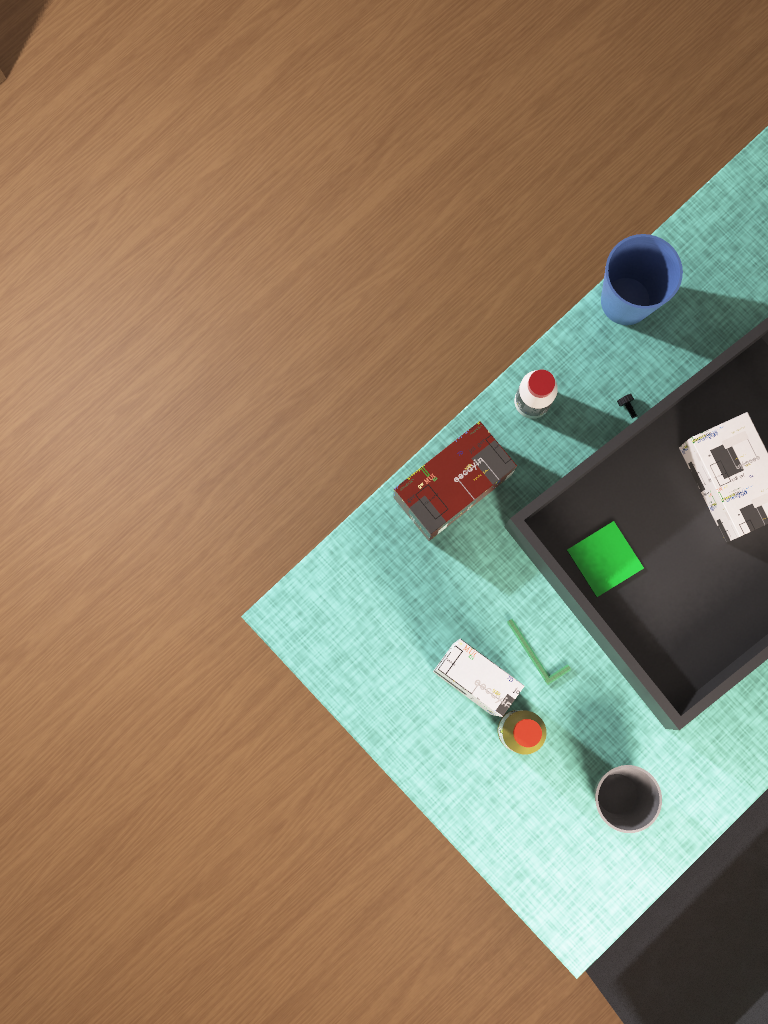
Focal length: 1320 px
The photo places the hex key at (534, 657) at a depth of 5.1 ft.
From the box at (478, 678) to the hex key at (534, 657) it is 0.6 ft.
The estimated depth of the cup at (639, 278) from the camera is 5.2 ft.
Point (512, 869) appears at a camera distance of 5.0 ft.
In this image, the depth of the tile at (605, 559) is roughly 5.1 ft.
The depth of the box at (478, 678) is 4.6 ft.
The photo places point (624, 173) at a depth of 8.3 ft.
Relative to the camera, point (762, 495) sits at a depth of 5.0 ft.
